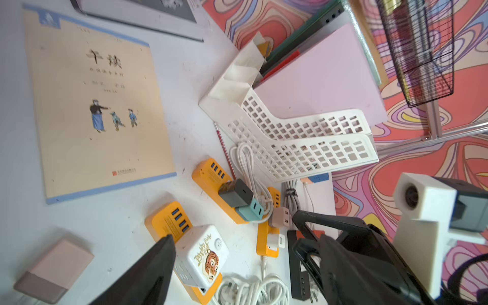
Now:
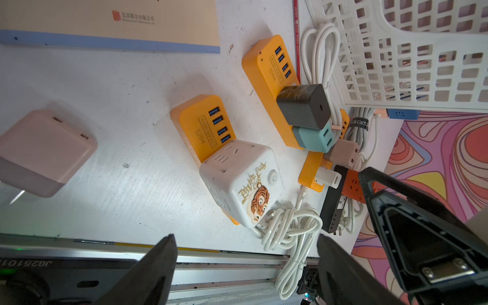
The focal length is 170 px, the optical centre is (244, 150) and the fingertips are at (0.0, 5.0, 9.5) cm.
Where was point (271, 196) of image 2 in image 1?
[220, 259]
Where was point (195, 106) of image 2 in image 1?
[161, 211]
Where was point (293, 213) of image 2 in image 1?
[258, 284]
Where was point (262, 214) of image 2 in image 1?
[215, 274]
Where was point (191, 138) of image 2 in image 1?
[160, 233]
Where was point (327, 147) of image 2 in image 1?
[259, 215]
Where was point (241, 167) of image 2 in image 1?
[194, 241]
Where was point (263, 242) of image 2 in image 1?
out of view
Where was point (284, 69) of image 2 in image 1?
[219, 174]
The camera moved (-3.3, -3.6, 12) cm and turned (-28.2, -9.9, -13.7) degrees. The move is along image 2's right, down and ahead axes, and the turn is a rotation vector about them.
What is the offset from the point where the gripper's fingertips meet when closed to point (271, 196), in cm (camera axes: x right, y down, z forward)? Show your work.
Match in image 1: (220, 259)
Lens distortion: small, but non-square pixels can throw off triangulation
Depth: about 16.7 cm
Right of the camera: about 2.6 cm
Down from the camera: about 4.3 cm
From the fingertips = (right, down, depth) - fingertips = (2.6, 4.3, 16.7) - (0.0, 5.0, 9.5) = (2.6, -0.7, 7.2) cm
Is that point where the fingertips would close? no
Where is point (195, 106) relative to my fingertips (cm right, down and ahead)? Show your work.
Match in image 1: (161, 211)
Lens distortion: small
Without the rotation = (161, 211) rotated by (28.2, 9.9, 13.7) degrees = (195, 108)
Shift in y = 108 - 106 = 2 px, too small to triangulate
Depth: about 16.5 cm
Right of the camera: about -4.8 cm
Down from the camera: about -4.0 cm
From the fingertips = (right, down, depth) - fingertips = (-4.8, -4.0, 16.5) - (0.0, 5.0, 9.5) = (-4.8, -9.0, 7.0) cm
Is that point where the fingertips would close? no
